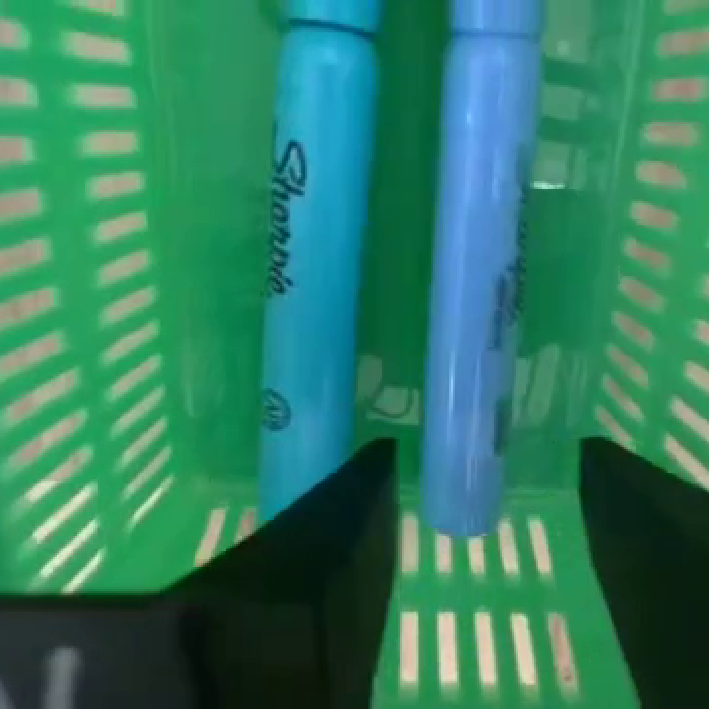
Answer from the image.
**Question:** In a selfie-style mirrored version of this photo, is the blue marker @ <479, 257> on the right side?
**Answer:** no

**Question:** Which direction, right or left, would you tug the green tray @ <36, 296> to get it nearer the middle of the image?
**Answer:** right

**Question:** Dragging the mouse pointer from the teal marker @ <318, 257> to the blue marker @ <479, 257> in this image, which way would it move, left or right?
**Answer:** right

